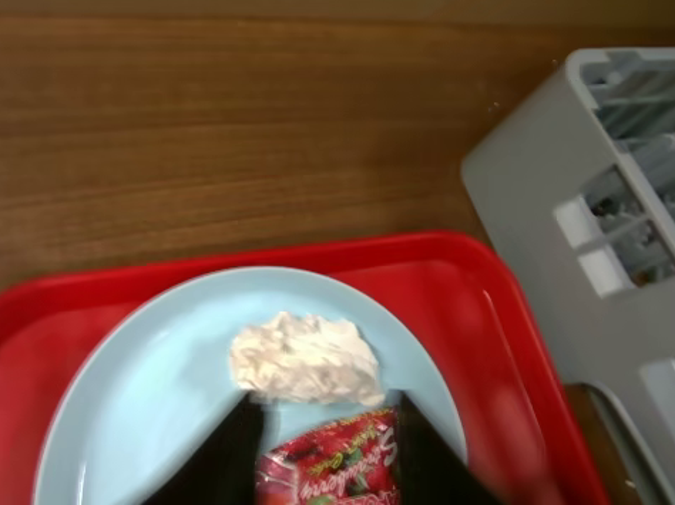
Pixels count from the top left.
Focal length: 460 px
Is the red tray seen at (13,353) positioned less than 14 inches from the arm's fingertips? Yes or no?
Answer: yes
